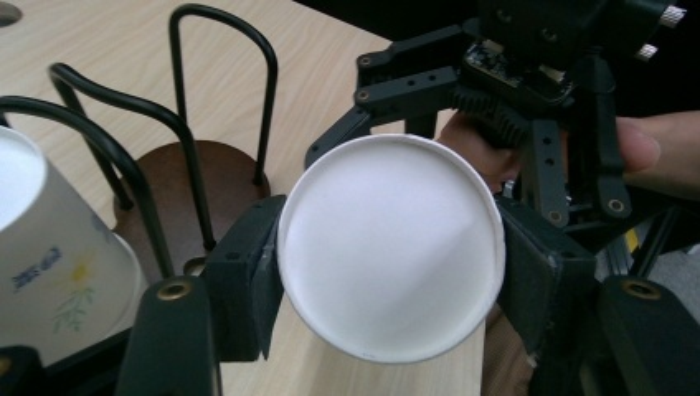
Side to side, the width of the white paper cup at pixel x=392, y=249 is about 5.2 centimetres.
